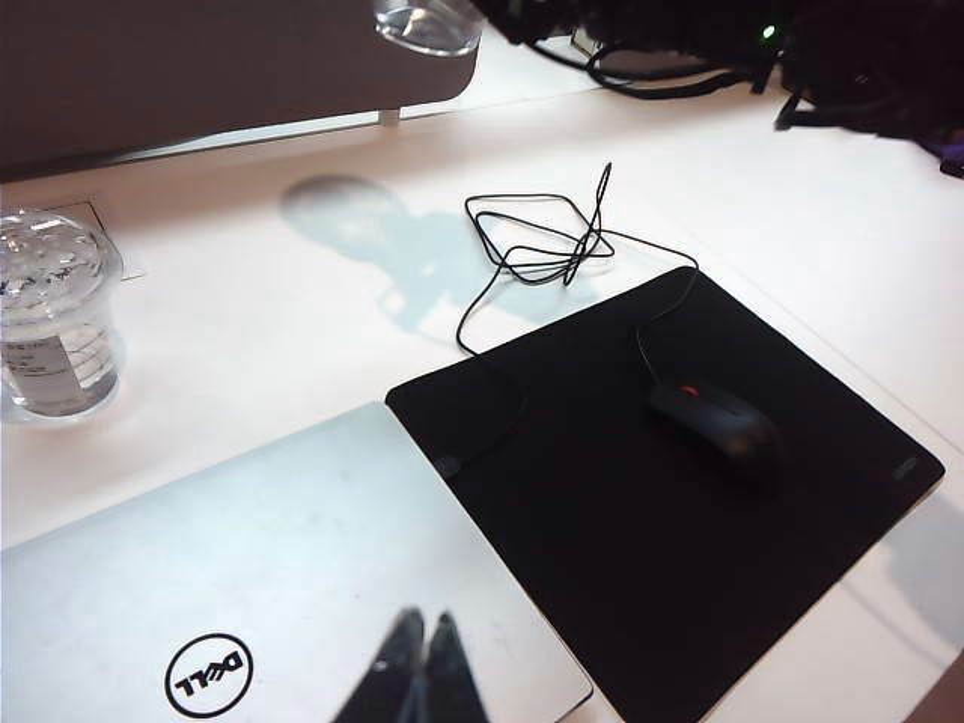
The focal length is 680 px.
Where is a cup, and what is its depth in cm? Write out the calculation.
Pixel: (62, 267)
Opposite edges: (61, 216), (61, 416)
Span in the image = 416 - 216 = 200 px
Real span ≈ 12.4 cm
Distance from the camera = focal length * real span / span in the image = 680 * 12.4 / 200 = 42.2 cm
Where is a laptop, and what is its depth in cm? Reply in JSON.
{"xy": [238, 594], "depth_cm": 36.7}
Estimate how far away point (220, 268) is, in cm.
56.1
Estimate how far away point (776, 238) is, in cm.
75.8
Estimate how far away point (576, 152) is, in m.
0.81
